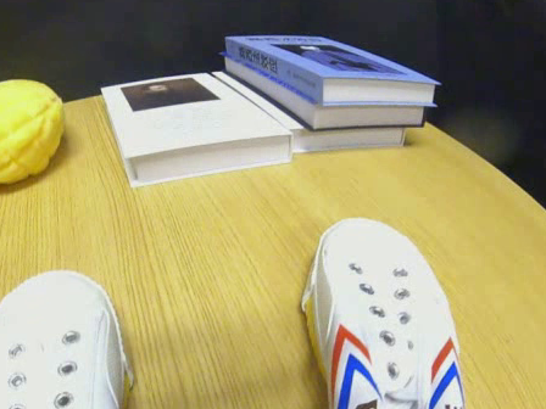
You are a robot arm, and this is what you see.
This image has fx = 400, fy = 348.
Checking the spot at <261, 363> against the spot at <296, 62>, the farther from the camera turns out to be the spot at <296, 62>.
As far as I can tell, the spot at <368, 173> is 38.4 cm from the camera.
The camera's distance to the spot at <1, 241> comes out to 26.2 cm.
The depth at the spot at <59, 298> is 16.4 cm.
As far as I can tell, the spot at <365, 281> is 20.0 cm from the camera.
The spot at <154, 139> sits 35.1 cm from the camera.
The distance of the spot at <261, 363> from the spot at <368, 173> is about 25.2 cm.
